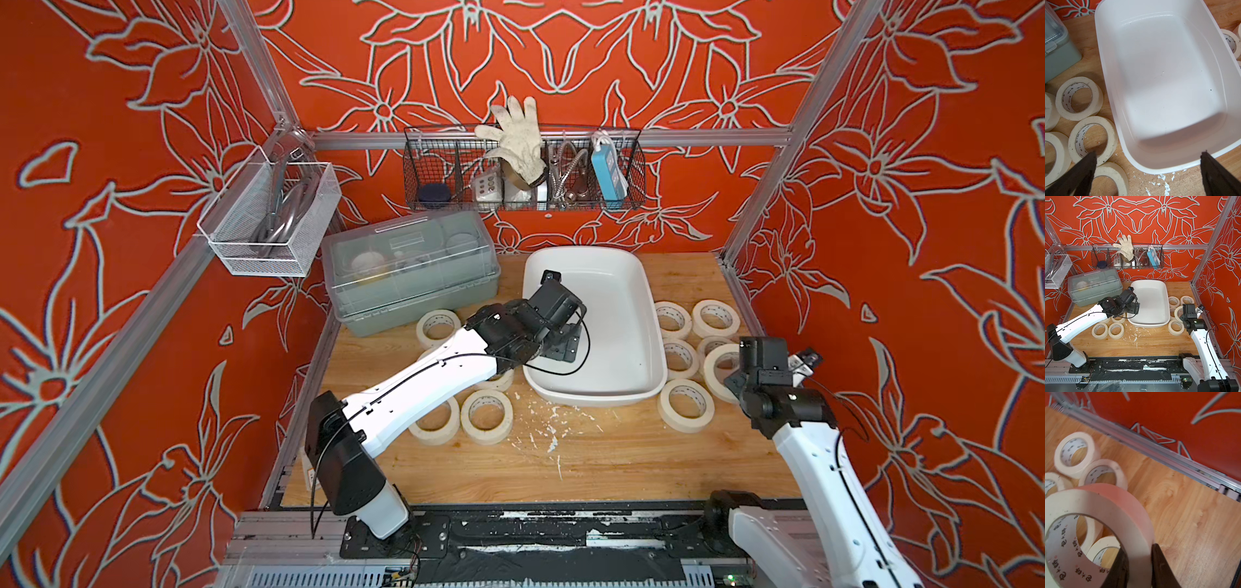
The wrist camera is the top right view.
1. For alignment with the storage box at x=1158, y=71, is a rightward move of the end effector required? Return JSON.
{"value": true}
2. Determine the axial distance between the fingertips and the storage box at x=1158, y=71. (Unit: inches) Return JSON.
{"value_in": 11.6}
